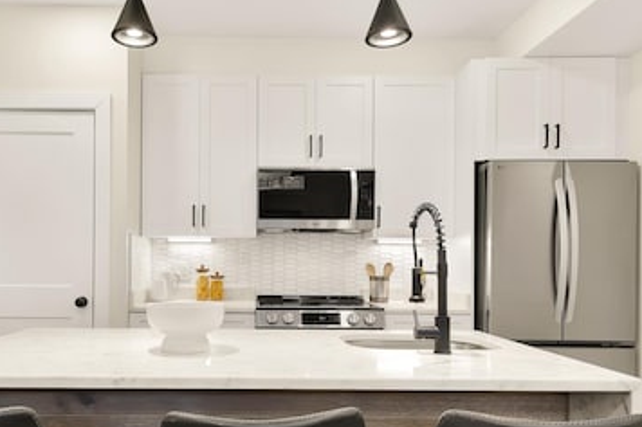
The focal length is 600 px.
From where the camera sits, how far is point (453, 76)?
418cm

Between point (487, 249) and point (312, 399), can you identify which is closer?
point (312, 399)

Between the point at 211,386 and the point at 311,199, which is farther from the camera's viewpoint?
the point at 311,199

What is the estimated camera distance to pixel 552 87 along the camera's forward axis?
387cm

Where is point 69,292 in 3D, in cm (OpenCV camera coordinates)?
(-150, 47, 341)

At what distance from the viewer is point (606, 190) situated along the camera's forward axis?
3.64 meters

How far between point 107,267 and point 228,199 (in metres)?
0.89

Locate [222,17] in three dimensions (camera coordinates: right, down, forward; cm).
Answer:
(-62, -121, 377)

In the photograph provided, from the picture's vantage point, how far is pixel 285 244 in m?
4.18

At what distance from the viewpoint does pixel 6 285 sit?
3381 mm

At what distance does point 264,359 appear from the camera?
5.32 feet

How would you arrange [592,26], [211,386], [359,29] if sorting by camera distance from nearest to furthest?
[211,386] → [592,26] → [359,29]

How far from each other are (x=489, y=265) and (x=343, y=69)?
64.7 inches

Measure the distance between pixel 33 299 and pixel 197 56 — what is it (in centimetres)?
191

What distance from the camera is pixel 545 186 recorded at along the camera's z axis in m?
3.61

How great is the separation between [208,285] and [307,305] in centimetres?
74

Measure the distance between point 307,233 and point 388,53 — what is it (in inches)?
52.4

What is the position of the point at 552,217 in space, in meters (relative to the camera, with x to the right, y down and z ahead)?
(1.32, 0.03, 3.59)

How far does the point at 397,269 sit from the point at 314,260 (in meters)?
0.59

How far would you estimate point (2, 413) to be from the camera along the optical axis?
113 cm

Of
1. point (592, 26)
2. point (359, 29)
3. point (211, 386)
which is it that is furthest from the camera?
point (359, 29)

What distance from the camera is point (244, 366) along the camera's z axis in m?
1.51

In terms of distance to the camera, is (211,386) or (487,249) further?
(487,249)
